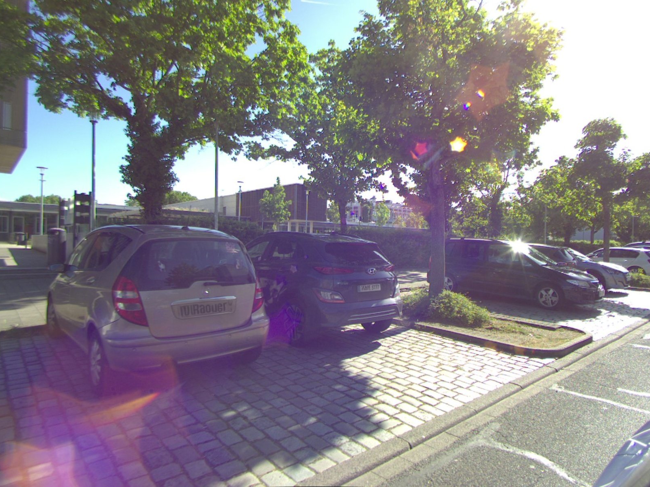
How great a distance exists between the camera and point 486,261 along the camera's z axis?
34.7 feet

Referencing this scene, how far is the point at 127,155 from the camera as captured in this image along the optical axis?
1235 centimetres

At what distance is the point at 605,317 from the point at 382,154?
5649mm

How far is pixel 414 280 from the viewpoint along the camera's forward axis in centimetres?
1340

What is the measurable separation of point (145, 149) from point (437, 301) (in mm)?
9768

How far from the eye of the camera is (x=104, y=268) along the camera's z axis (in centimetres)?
398

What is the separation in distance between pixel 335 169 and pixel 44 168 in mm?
18475

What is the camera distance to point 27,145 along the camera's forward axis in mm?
17223

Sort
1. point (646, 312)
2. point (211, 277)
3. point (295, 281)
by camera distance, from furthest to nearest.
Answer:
1. point (646, 312)
2. point (295, 281)
3. point (211, 277)

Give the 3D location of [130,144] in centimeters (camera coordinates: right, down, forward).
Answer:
(-610, -299, 1248)

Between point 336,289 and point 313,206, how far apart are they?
49927mm

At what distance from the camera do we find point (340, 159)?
1763cm

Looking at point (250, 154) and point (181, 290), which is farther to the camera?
point (250, 154)

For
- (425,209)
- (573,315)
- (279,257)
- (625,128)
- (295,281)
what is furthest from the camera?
(425,209)

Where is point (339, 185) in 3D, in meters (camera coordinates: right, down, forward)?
(0.62, -2.52, 18.15)

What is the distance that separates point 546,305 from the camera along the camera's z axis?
9.56 meters

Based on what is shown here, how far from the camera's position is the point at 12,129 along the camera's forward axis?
1684 cm

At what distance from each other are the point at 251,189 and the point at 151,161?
49474 millimetres

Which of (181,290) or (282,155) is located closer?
(181,290)

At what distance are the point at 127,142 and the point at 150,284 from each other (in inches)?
409

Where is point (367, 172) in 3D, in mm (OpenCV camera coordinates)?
(1957, -3165, 18578)

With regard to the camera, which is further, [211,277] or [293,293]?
[293,293]

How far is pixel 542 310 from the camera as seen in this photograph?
9.07 m
